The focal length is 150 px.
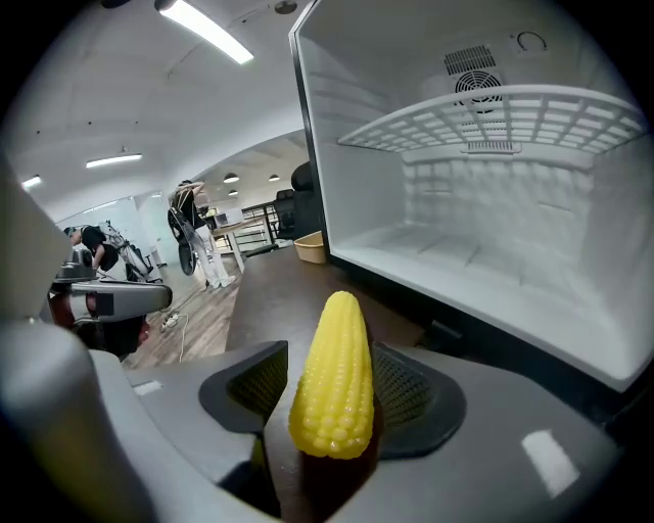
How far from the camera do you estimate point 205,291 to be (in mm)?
2006

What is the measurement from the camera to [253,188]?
12.570 feet

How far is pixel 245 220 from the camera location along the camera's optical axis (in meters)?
2.60

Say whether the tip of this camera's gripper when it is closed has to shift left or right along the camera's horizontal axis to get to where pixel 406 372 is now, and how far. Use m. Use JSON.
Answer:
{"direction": "right", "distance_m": 0.046}

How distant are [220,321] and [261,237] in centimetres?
249.1

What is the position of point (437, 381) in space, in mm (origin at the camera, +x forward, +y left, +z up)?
(44, -44, -47)

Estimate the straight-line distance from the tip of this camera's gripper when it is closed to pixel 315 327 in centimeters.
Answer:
8.2

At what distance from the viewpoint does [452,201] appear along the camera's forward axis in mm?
235

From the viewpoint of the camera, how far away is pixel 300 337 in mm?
173

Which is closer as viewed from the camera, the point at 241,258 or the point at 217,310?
the point at 217,310

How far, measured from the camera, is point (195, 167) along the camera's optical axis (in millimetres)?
2645

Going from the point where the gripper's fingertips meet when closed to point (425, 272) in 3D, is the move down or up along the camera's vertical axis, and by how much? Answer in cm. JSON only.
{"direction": "up", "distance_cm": 4.2}

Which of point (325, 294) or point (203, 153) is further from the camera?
point (203, 153)

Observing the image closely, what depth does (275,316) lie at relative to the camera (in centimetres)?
21.5

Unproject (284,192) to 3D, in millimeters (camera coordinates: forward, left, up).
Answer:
(2661, 770, 1294)

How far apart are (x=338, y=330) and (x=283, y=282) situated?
0.20 metres

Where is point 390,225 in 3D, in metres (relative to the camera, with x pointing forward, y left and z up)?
(0.308, -0.136, 0.079)

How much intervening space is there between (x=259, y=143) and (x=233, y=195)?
83.49 inches

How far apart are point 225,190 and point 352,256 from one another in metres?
5.14

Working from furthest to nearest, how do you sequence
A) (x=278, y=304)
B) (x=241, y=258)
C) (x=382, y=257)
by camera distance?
(x=241, y=258) > (x=278, y=304) > (x=382, y=257)

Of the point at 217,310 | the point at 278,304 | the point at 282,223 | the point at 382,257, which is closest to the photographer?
the point at 382,257

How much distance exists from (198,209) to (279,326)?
2492 mm

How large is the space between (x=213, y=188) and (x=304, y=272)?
17.187 feet

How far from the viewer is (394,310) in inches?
7.31

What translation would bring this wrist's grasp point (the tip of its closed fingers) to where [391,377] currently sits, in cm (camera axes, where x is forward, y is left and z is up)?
(-3.6, -4.3, -1.1)

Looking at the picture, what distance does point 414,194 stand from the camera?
11.67 inches
